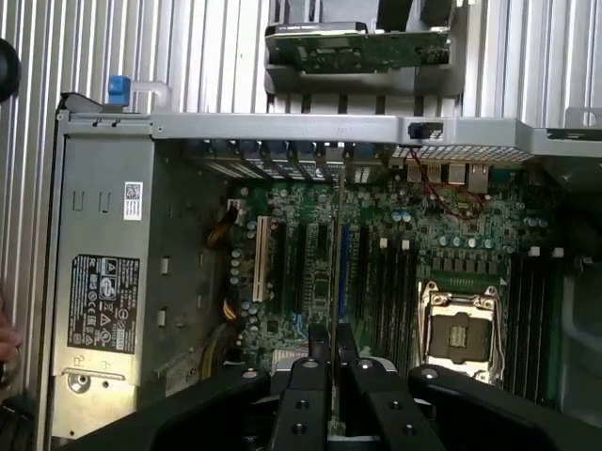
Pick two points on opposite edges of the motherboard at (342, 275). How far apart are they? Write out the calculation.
Actual span ≈ 30.7 cm
Opposite edges: (229, 271), (550, 284)
Span in the image = √((550 - 229)² + (284 - 271)²) = 321 px
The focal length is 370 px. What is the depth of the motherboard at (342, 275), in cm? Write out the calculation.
Distance = focal length · actual span / span in the image = 370 · 30.7 / 321 = 35.4 cm
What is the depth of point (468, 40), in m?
0.38
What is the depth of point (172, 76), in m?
0.42
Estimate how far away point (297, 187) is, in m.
0.38
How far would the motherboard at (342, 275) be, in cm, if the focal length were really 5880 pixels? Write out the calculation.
Distance = focal length · actual span / span in the image = 5880 · 30.7 / 321 = 562.4 cm
